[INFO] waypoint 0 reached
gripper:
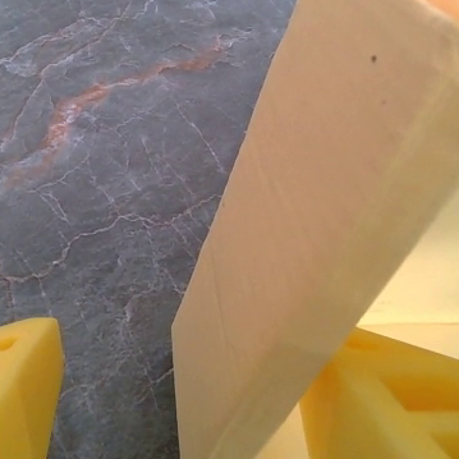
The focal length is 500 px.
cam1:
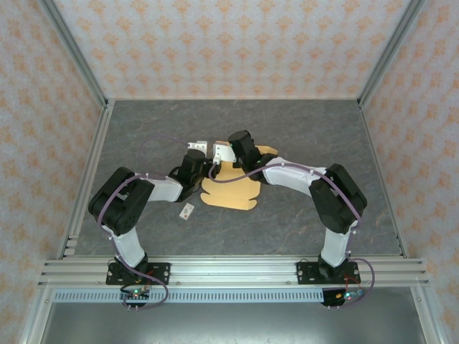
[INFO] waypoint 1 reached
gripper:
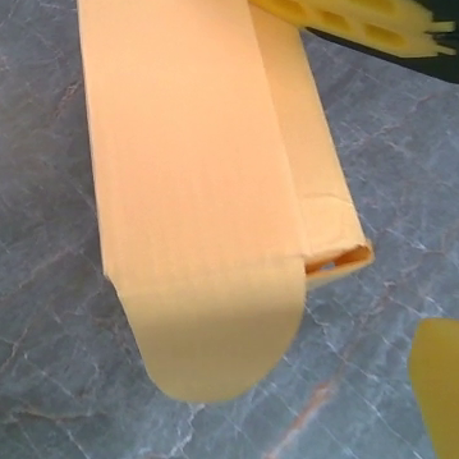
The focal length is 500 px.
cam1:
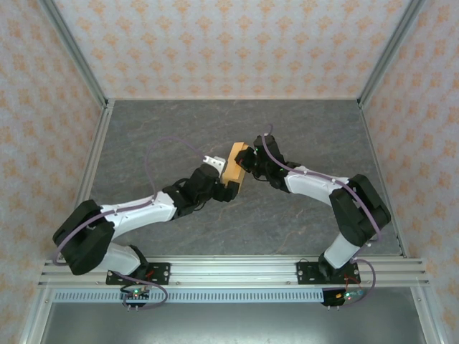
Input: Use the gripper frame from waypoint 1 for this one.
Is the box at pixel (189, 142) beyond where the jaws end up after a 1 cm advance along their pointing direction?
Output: yes
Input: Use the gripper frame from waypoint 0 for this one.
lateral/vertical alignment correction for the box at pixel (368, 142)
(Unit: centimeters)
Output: right 2.2 cm and up 4.8 cm
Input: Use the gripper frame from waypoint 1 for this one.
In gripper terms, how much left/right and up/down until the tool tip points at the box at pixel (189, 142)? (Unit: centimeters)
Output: right 0.2 cm and up 2.9 cm
